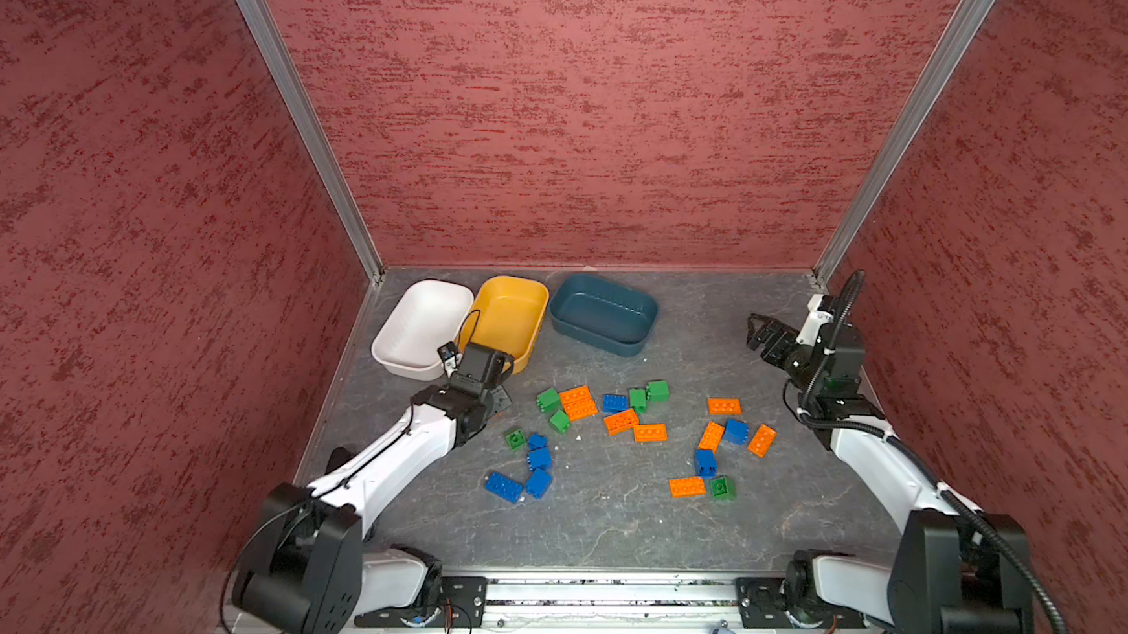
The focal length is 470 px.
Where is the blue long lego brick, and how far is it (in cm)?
(499, 485), 86.6 cm
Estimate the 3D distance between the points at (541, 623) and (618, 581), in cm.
14.2
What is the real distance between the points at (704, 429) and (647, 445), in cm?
11.8
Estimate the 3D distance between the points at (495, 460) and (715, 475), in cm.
42.5
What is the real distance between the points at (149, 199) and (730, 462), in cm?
101.3
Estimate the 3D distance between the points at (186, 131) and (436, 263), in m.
0.649
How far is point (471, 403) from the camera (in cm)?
63.2
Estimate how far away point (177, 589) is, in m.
0.667
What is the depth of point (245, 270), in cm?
79.5
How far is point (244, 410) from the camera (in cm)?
79.2
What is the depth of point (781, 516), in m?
0.850
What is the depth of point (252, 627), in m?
0.736
